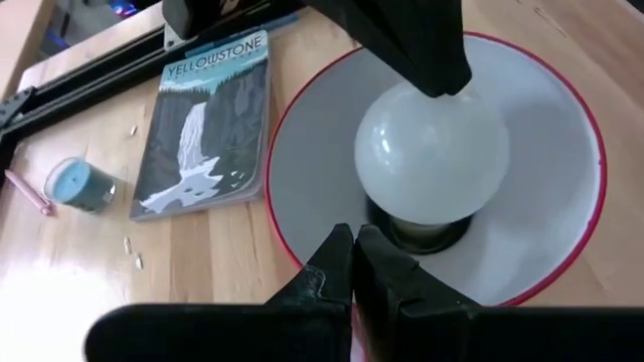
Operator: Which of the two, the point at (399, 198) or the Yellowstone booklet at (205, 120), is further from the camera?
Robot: the Yellowstone booklet at (205, 120)
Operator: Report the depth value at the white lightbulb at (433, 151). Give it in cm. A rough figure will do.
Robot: 12cm
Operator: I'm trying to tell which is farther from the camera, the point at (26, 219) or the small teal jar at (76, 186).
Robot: the point at (26, 219)
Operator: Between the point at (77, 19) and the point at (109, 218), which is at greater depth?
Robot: the point at (77, 19)
